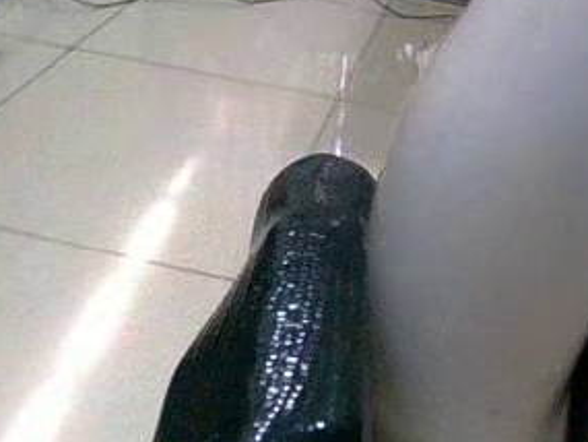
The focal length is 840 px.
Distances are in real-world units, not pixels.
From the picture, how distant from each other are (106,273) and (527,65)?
1029 mm

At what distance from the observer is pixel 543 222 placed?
2.37 inches

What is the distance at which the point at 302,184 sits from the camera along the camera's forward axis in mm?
83

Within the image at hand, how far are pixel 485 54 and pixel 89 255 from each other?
1.052m

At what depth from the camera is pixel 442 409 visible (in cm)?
7.2

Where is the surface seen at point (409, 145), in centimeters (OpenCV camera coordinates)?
(0.9, -0.6, 6.7)

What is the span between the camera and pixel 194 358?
2.54 inches

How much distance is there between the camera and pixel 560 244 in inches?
2.39

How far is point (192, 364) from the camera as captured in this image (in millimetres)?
64

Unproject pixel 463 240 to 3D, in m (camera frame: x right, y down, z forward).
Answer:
(0.013, 0.001, 0.063)

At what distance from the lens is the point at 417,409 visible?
0.239ft

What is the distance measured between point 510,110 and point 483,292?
0.047 ft

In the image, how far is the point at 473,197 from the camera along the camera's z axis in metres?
0.062

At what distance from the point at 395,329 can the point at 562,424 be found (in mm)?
18

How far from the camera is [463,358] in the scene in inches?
2.68

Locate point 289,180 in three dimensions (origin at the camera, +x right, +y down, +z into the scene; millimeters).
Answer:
(0, -4, 87)

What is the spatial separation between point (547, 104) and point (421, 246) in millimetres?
15
